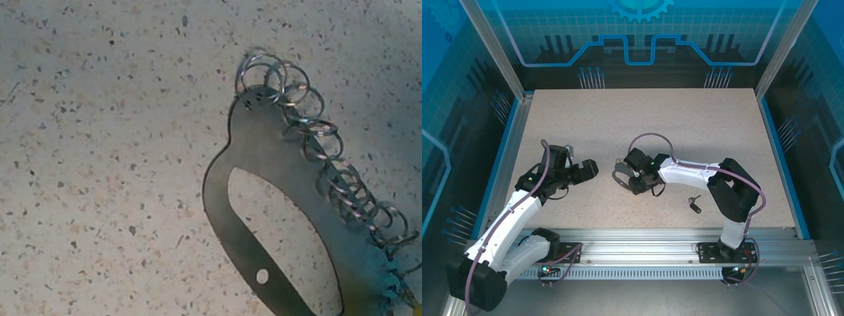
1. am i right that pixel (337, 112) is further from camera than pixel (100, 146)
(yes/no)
Yes.
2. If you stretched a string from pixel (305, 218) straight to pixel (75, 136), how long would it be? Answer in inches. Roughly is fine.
5 in.
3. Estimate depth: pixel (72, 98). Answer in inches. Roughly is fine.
9 in.
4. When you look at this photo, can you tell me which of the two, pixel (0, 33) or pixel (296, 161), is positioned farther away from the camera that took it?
Pixel (296, 161).
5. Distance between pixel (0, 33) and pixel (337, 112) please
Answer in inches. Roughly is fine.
7 in.
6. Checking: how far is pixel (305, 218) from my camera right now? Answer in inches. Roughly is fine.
11 in.
